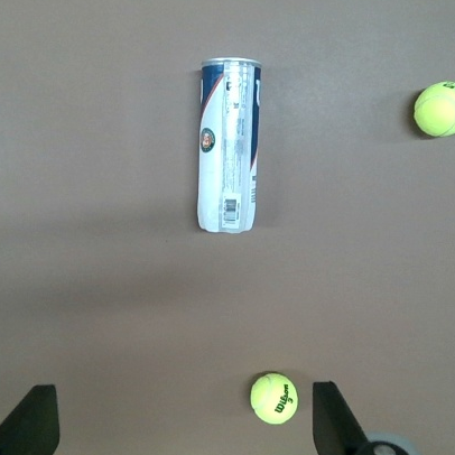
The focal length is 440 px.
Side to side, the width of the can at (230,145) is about 0.07m.
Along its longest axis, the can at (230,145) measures 0.21m.
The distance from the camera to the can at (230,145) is 0.53m.
